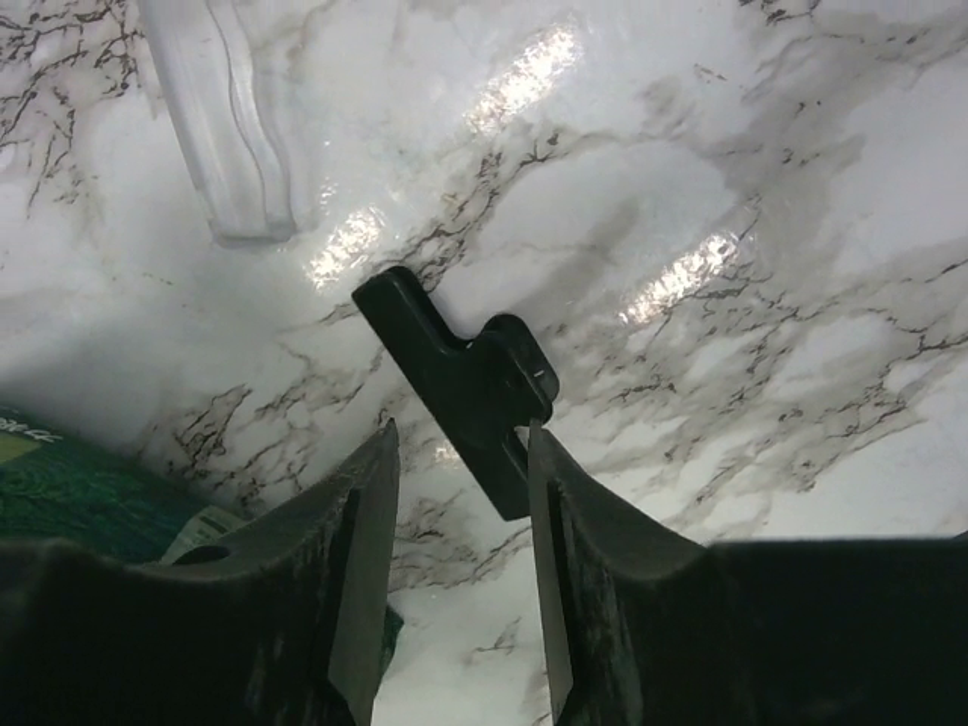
Prompt: How far laterally do the gripper fingers have to travel to be aligned with the translucent white plastic handle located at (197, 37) in inches? No need to be exact.
Response: 3 to the left

Prompt: How far off is the black clip located at (489, 384) from the hand's fingertips in inches? No need to be exact. Digits only.
Response: 2

Prompt: Approach-axis distance from fingertips to the translucent white plastic handle, please. Report lengths in inches. No need to be exact. Digits only.
Response: 4

